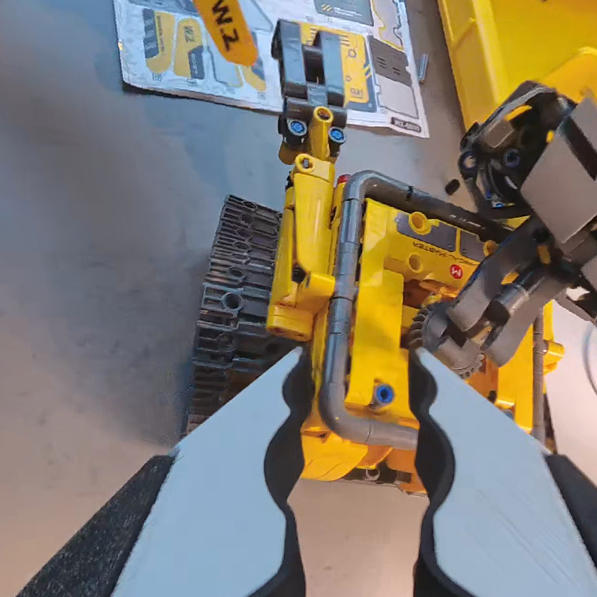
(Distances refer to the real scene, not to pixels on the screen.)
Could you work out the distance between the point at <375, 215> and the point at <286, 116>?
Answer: 0.056 metres
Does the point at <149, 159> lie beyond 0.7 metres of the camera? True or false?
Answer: False
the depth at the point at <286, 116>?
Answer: 0.201 metres
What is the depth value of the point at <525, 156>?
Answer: 0.145 metres
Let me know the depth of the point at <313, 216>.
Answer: 0.176 metres
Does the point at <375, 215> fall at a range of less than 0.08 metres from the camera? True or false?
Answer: False
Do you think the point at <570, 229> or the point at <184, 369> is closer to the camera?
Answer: The point at <570, 229>
